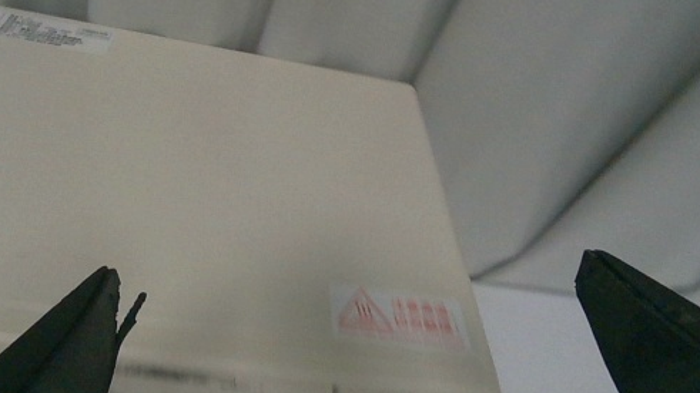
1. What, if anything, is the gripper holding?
Nothing is visible between the gripper's dark fingers.
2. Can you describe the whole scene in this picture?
A large, flat, cream-coloured panel fills much of the view, with a white label near its top left and a sticker with red markings near its lower right. Pale grey, softly folded material runs behind it and along the right side. Two dark gripper fingers reach in at the lower left and right edges, and the picture is dim and somewhat blurry.
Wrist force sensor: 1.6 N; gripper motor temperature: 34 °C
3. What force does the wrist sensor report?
1.6 N
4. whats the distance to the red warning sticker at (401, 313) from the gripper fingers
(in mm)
around 134 mm
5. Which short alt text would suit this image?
Dark gripper fingers in front of a cream panel with a red-marked warning sticker, with pale grey folds behind.
